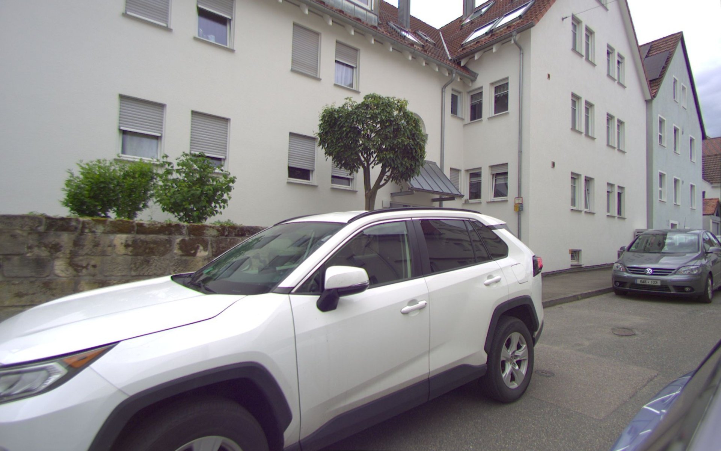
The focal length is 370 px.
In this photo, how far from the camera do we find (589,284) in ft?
31.1

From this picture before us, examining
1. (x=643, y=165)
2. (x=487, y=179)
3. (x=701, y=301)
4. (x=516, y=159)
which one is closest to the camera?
(x=701, y=301)

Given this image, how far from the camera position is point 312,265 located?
387 cm

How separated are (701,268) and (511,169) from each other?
5.34m

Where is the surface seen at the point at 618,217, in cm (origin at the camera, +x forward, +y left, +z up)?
(1518, -1070, 13)

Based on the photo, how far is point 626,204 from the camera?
16.0 metres

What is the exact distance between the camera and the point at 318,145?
9.82 meters

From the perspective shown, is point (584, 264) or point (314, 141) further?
point (584, 264)

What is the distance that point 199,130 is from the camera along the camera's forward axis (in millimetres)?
8136

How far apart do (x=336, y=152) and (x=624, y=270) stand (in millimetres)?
7099

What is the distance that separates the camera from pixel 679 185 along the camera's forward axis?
2058 cm

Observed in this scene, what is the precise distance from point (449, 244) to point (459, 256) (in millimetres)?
144

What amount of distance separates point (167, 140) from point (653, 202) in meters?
21.0

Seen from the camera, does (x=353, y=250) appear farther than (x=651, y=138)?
No

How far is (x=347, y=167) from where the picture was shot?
894 centimetres

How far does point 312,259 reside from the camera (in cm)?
386

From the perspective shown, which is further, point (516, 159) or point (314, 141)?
point (516, 159)

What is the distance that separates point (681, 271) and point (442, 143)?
283 inches

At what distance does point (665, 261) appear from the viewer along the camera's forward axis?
8.06 m

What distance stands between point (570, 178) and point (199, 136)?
38.8ft

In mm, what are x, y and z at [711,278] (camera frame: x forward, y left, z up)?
(7644, -7287, -1135)

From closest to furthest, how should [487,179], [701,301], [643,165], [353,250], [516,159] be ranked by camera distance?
[353,250], [701,301], [516,159], [487,179], [643,165]

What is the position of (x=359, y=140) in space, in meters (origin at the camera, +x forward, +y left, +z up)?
(7.90, -0.08, 1.65)
